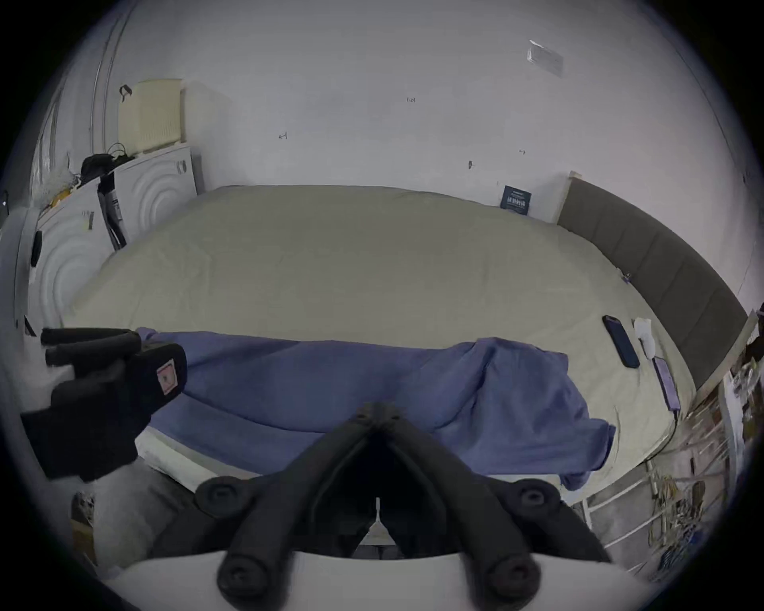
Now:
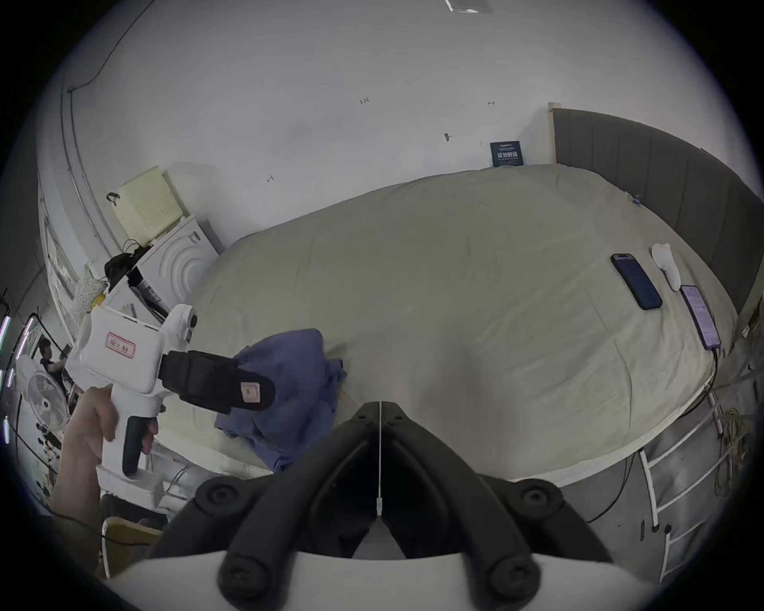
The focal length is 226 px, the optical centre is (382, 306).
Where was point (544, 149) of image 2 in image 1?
[550, 209]
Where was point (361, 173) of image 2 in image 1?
[375, 166]
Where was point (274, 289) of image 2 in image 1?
[258, 243]
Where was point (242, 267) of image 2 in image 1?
[222, 212]
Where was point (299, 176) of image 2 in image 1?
[312, 144]
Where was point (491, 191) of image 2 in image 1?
[500, 228]
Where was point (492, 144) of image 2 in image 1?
[506, 188]
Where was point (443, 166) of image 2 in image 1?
[454, 190]
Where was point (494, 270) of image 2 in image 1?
[509, 298]
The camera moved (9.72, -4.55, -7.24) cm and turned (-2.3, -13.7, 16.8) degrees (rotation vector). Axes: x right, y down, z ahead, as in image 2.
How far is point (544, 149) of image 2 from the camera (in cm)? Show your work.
Same point in image 1: (550, 209)
Lens distortion: too large to triangulate
Estimated depth ≈ 82.2 cm
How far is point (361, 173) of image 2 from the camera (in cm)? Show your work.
Same point in image 1: (375, 166)
Lens distortion: too large to triangulate
Estimated depth ≈ 104.2 cm
